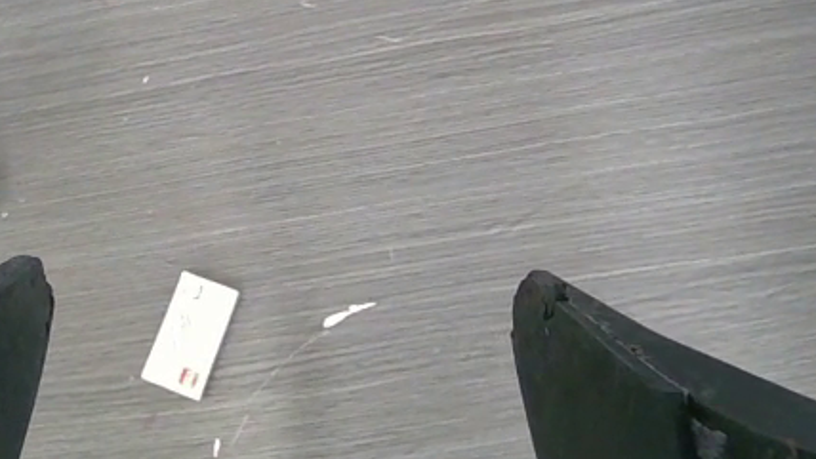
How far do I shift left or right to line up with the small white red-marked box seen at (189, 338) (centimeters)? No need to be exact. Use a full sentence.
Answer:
The side offset from the fingertips to the small white red-marked box works out to 5 cm left.
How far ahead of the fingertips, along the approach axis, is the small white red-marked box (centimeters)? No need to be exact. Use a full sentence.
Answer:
Along the gripper's pointing direction, the small white red-marked box lies ahead of the fingertips by 11 cm.
